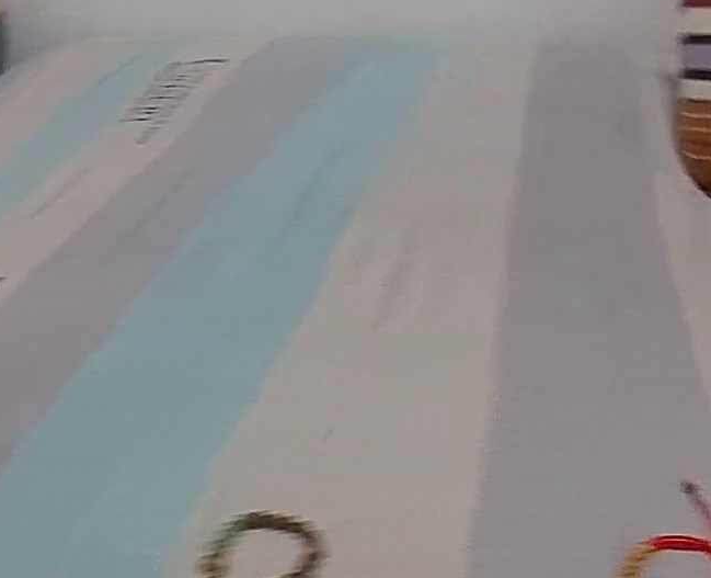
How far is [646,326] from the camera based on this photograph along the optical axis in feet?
1.56

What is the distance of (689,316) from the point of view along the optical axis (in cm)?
48.5

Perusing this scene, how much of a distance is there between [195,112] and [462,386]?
651 mm

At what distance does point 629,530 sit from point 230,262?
0.39 m

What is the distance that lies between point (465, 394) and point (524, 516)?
0.10 metres

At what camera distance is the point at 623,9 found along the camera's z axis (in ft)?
3.25

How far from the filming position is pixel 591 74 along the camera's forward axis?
0.92 m

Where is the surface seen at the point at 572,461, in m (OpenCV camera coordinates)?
(0.123, 0.096, 0.361)

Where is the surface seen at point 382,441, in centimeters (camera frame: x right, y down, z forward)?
(1.6, 8.8, 38.5)

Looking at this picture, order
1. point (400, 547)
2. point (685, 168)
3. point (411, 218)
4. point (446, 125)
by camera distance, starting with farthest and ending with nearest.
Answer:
point (446, 125), point (685, 168), point (411, 218), point (400, 547)

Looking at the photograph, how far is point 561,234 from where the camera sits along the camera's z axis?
23.62 inches

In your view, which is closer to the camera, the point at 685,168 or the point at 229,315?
the point at 229,315

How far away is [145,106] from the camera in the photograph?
94.9 centimetres

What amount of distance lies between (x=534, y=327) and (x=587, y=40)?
756 millimetres

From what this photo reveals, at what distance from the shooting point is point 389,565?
31.0cm

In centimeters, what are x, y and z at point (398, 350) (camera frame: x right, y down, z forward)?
(2.9, 4.2, 46.1)

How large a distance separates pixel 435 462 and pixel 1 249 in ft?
1.79

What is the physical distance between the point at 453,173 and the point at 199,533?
481 millimetres

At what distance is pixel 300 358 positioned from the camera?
0.46 m

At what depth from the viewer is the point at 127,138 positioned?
87.8 cm

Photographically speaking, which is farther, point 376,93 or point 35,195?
point 376,93

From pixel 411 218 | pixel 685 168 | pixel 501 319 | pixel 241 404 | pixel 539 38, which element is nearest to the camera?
pixel 241 404

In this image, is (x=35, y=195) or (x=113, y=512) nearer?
(x=113, y=512)
